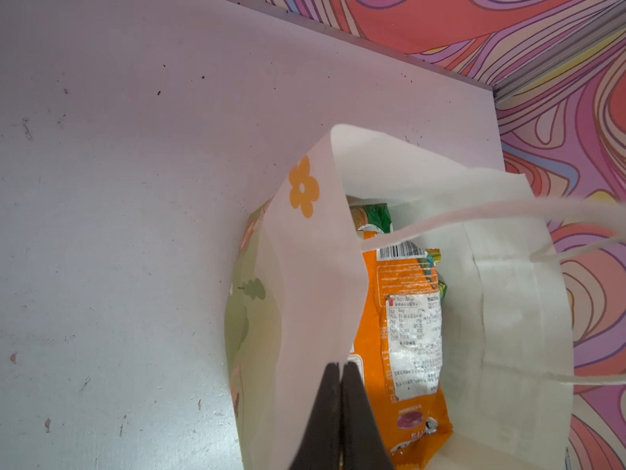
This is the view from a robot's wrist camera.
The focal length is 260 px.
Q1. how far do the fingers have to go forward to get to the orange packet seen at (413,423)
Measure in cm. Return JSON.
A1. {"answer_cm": 3}

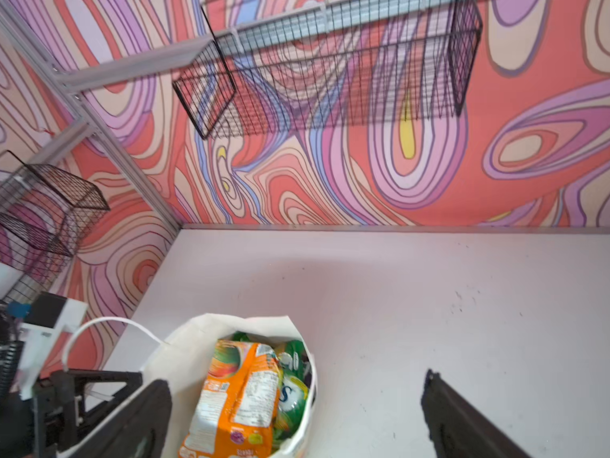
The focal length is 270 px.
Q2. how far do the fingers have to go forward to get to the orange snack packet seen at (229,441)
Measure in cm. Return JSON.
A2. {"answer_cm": 12}

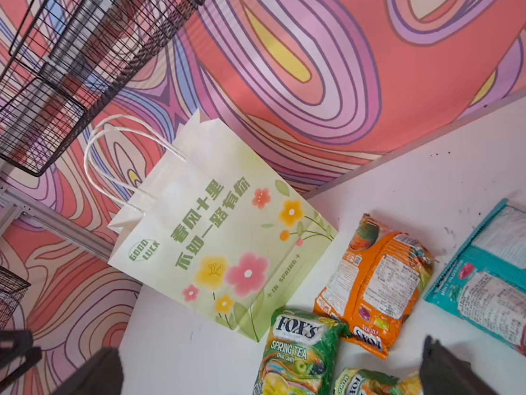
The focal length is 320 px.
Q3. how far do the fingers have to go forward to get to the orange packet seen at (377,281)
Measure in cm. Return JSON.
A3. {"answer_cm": 23}

